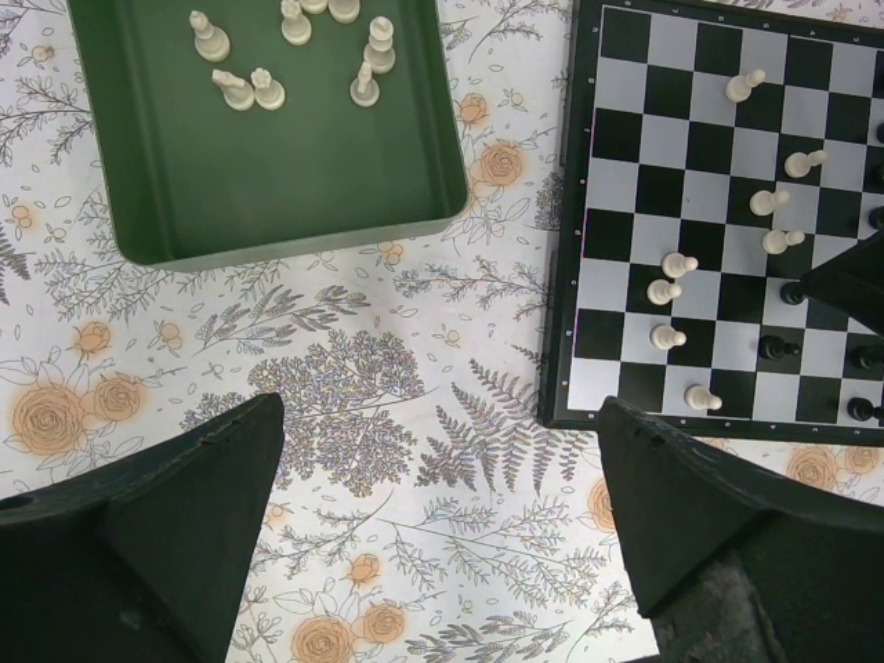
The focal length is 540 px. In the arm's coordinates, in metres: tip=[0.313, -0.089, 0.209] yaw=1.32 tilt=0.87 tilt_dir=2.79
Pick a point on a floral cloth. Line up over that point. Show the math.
Floral cloth: pixel (439, 531)
Spot straight below the gripper: (403, 364)
Error right in the image ≈ 0.024 m
Error up in the image ≈ -0.109 m
Image right, in the arm's axes = (cos(yaw), sin(yaw)) = (cos(1.32), sin(1.32)) = (0.248, 0.969)
Image up, in the arm's axes = (-sin(yaw), cos(yaw)) = (-0.969, 0.248)
Move = error right * image right + error up * image up = 0.024 * (0.248, 0.969) + (-0.109) * (-0.969, 0.248) = (0.112, -0.004) m
Target = tip + move = (0.313, -0.089) + (0.112, -0.004) = (0.425, -0.093) m
Distance to move = sqrt(0.112^2 + (-0.004)^2) = 0.112 m
Already lined up (within 0.02 m)? 0.112 >= 0.02, so no
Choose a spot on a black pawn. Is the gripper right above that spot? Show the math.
Black pawn: pixel (775, 348)
Spot straight below the gripper: (403, 364)
Error right in the image ≈ 0.246 m
Error up in the image ≈ 0.012 m
Image right, in the arm's axes = (cos(yaw), sin(yaw)) = (cos(1.32), sin(1.32)) = (0.248, 0.969)
Image up, in the arm's axes = (-sin(yaw), cos(yaw)) = (-0.969, 0.248)
Move = error right * image right + error up * image up = 0.246 * (0.248, 0.969) + 0.012 * (-0.969, 0.248) = (0.049, 0.241) m
Target = tip + move = (0.313, -0.089) + (0.049, 0.241) = (0.362, 0.152) m
Distance to move = sqrt(0.049^2 + 0.241^2) = 0.246 m
Lined up (within 0.02 m)? 0.246 >= 0.02, so no
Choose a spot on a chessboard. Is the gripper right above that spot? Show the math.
Chessboard: pixel (667, 159)
Spot straight below the gripper: (403, 364)
Error right in the image ≈ 0.166 m
Error up in the image ≈ 0.133 m
Image right, in the arm's axes = (cos(yaw), sin(yaw)) = (cos(1.32), sin(1.32)) = (0.248, 0.969)
Image up, in the arm's axes = (-sin(yaw), cos(yaw)) = (-0.969, 0.248)
Move = error right * image right + error up * image up = 0.166 * (0.248, 0.969) + 0.133 * (-0.969, 0.248) = (-0.088, 0.194) m
Target = tip + move = (0.313, -0.089) + (-0.088, 0.194) = (0.225, 0.105) m
Distance to move = sqrt((-0.088)^2 + 0.194^2) = 0.213 m
Lined up (within 0.02 m)? 0.213 >= 0.02, so no
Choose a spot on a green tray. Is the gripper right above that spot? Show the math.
Green tray: pixel (216, 185)
Spot straight below the gripper: (403, 364)
Error right in the image ≈ -0.117 m
Error up in the image ≈ 0.108 m
Image right, in the arm's axes = (cos(yaw), sin(yaw)) = (cos(1.32), sin(1.32)) = (0.248, 0.969)
Image up, in the arm's axes = (-sin(yaw), cos(yaw)) = (-0.969, 0.248)
Move = error right * image right + error up * image up = -0.117 * (0.248, 0.969) + 0.108 * (-0.969, 0.248) = (-0.134, -0.087) m
Target = tip + move = (0.313, -0.089) + (-0.134, -0.087) = (0.179, -0.176) m
Distance to move = sqrt((-0.134)^2 + (-0.087)^2) = 0.160 m
Lined up (within 0.02 m)? 0.160 >= 0.02, so no
